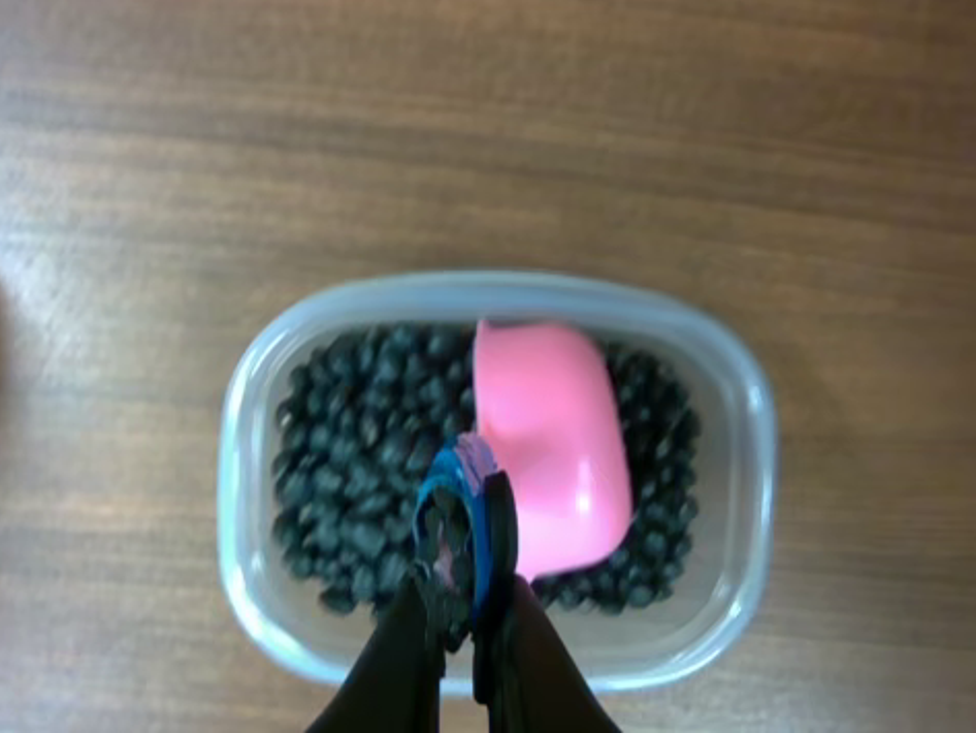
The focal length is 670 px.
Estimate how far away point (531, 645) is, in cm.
6.9
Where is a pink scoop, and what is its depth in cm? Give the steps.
Location: (547, 416)
Opposite edges: (528, 324), (576, 567)
Apparent span = sqrt((576 - 528)^2 + (567 - 324)^2) = 248 px
Physical span ≈ 7.3 cm
Distance from the camera = focal length * physical span / apparent span = 670 * 7.3 / 248 = 19.7 cm
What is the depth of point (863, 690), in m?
0.277
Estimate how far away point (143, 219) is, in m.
0.252
